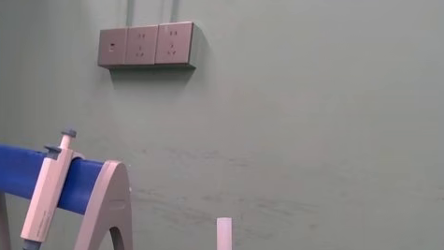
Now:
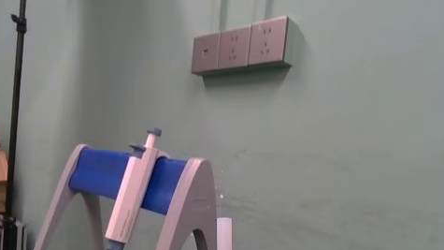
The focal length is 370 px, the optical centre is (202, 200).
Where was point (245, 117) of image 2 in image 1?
[152, 113]
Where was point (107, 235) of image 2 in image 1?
[23, 235]
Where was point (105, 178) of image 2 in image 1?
[14, 176]
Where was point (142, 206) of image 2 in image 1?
[58, 206]
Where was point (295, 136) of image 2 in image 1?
[199, 134]
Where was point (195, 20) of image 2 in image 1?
[101, 10]
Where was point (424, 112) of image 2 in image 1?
[306, 120]
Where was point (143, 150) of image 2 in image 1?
[58, 151]
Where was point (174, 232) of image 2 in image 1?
[93, 231]
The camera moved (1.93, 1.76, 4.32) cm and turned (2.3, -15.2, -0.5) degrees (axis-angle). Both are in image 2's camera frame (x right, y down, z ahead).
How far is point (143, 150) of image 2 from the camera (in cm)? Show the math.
Match in image 1: (58, 151)
Lens distortion: small
With the camera's turn undone = (58, 151) rotated by (-2.3, 15.2, 0.5) degrees = (163, 168)
Parallax in x = 163 - 143 = 20 px
Pixels from centre = 163 - 202 = -39 px
Depth = (focal length * move right - pixels from centre * move ahead) / parallax = (370 * 1.93 - (-39) * 4.32) / 20 = (714.1 - (-168.48)) / 20 = 882.58 / 20 = 44.1 cm
